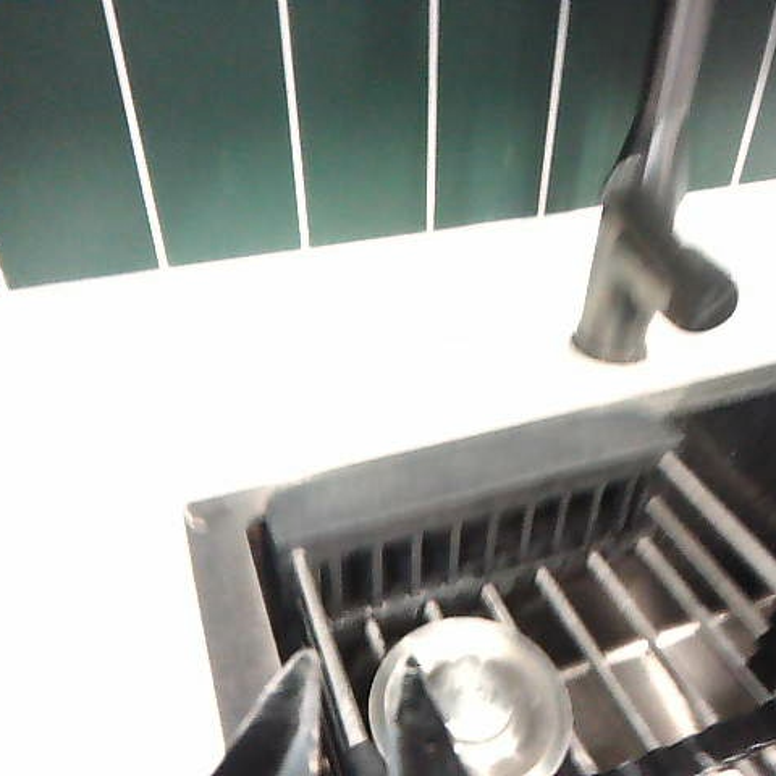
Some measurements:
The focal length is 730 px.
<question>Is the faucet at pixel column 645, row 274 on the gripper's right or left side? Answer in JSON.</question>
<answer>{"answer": "right"}</answer>
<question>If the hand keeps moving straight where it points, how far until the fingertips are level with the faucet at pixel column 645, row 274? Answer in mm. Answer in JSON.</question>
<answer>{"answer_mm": 287}</answer>
